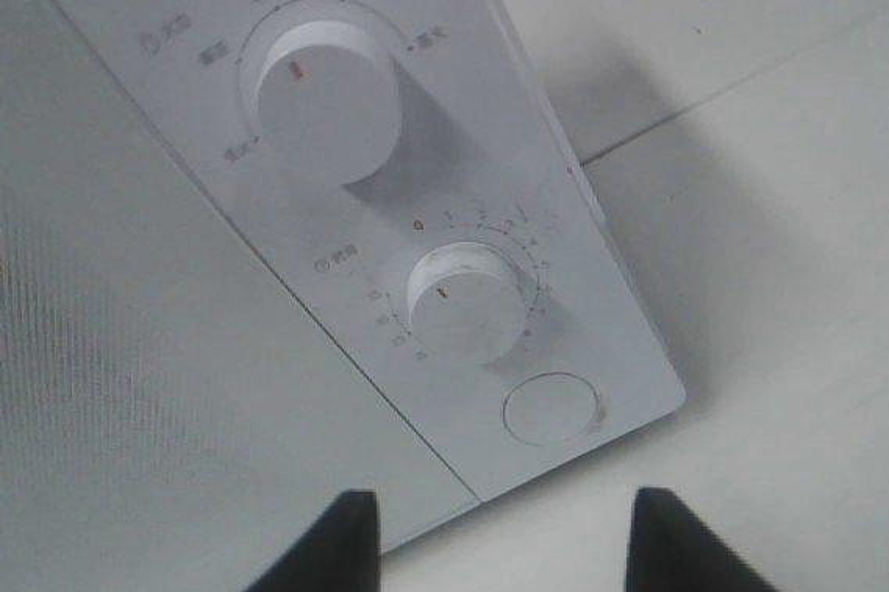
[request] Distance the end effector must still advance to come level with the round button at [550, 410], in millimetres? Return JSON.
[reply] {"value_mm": 160}
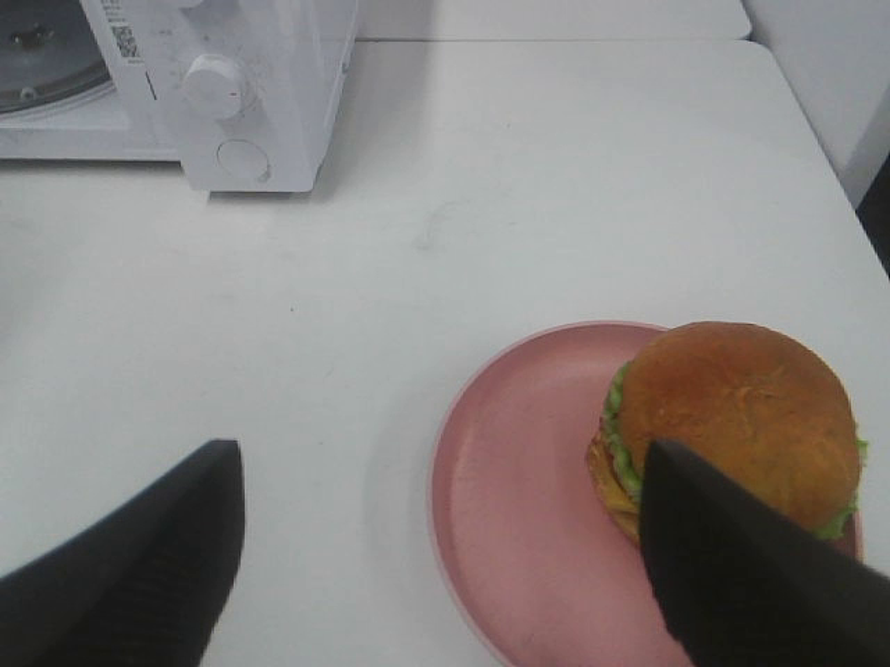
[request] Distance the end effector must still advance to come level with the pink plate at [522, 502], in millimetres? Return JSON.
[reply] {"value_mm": 204}
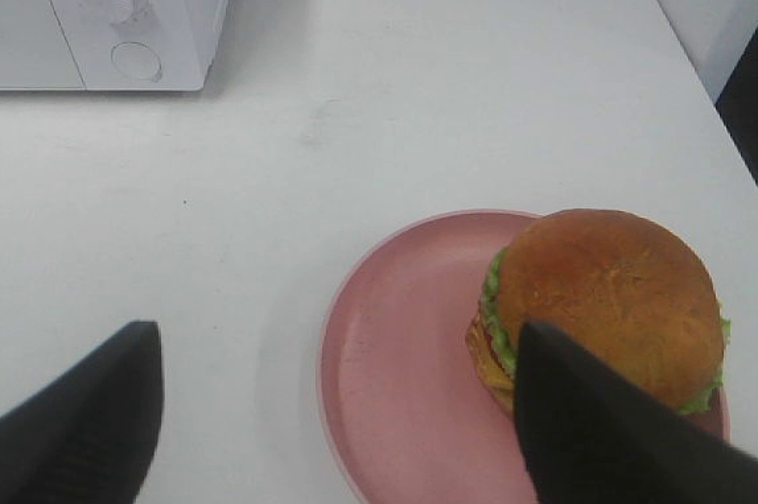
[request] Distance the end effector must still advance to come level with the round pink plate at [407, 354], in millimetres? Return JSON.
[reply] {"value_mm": 219}
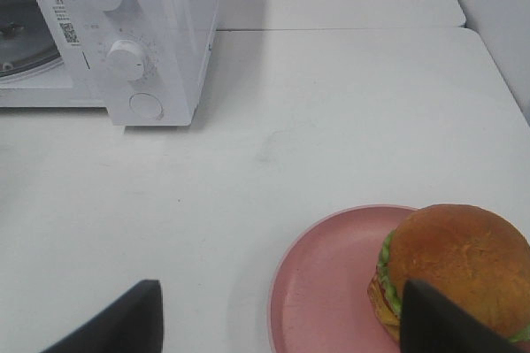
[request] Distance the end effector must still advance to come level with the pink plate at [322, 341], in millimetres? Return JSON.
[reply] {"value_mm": 189}
